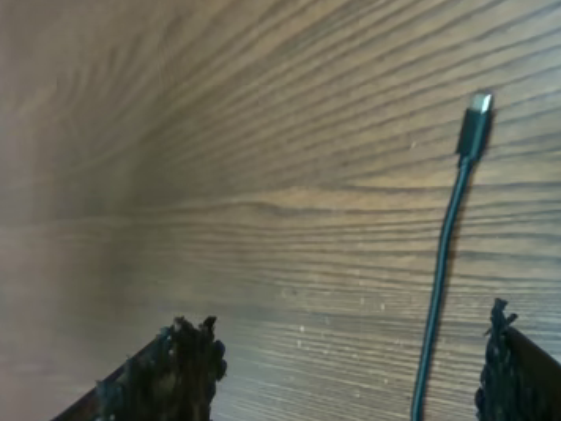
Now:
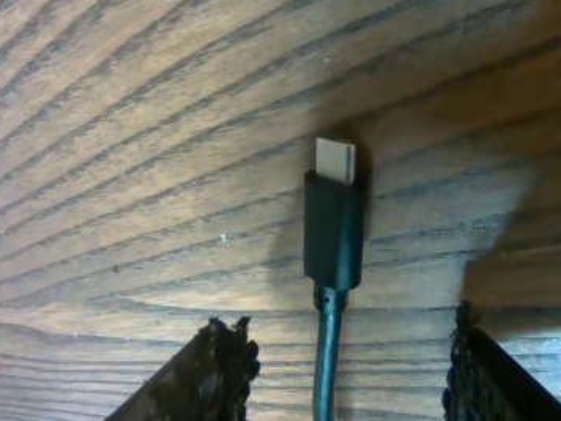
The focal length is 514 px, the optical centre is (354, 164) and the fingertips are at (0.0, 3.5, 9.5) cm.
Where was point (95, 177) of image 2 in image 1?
[355, 111]
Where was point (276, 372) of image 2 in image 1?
[418, 226]
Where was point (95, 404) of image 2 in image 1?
[290, 261]
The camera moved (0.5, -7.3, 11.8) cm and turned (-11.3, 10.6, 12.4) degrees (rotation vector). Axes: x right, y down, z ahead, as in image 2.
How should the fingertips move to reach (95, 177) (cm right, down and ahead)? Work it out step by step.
In image 1: (355, 111)
Lens distortion: small
With the camera's turn undone = (355, 111) rotated by (11.3, -10.6, -12.4) degrees = (234, 15)
Shift in y = 15 - 177 = -162 px
Pixels from centre = 15 - 164 = -149 px
Depth = (focal length * move down - pixels from centre * move ahead) / shift = (514 * (-7.3) - (-149) * 11.8) / (-162) = (-3752.2 - (-1758.2)) / (-162) = -1994 / (-162) = 12.3 cm
Right of the camera = (x - centre x) * depth / focal length = (95 - 354) * 12.3 / 514 = -6.2 cm
Down from the camera = (y - centre y) * depth / focal length = (177 - 164) * 12.3 / 514 = 0.3 cm
From the fingertips = (right, down, depth) - fingertips = (-6.2, 0.3, 12.3) - (0.0, 3.5, 9.5) = (-6.2, -3.2, 2.8) cm
Would closing now pinch that exact spot? no
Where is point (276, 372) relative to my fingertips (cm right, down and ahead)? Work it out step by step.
In image 1: (418, 226)
Lens distortion: small
With the camera's turn undone = (418, 226) rotated by (11.3, -10.6, -12.4) degrees = (324, 120)
Shift in y = 120 - 372 = -252 px
Pixels from centre = 120 - 164 = -44 px
Depth = (focal length * move down - pixels from centre * move ahead) / shift = (514 * (-7.3) - (-44) * 11.8) / (-252) = (-3752.2 - (-519.2)) / (-252) = -3233 / (-252) = 12.8 cm
Right of the camera = (x - centre x) * depth / focal length = (276 - 354) * 12.8 / 514 = -1.9 cm
Down from the camera = (y - centre y) * depth / focal length = (372 - 164) * 12.8 / 514 = 5.2 cm
From the fingertips = (right, down, depth) - fingertips = (-1.9, 5.2, 12.8) - (0.0, 3.5, 9.5) = (-1.9, 1.7, 3.3) cm
Would closing now pinch that exact spot? no
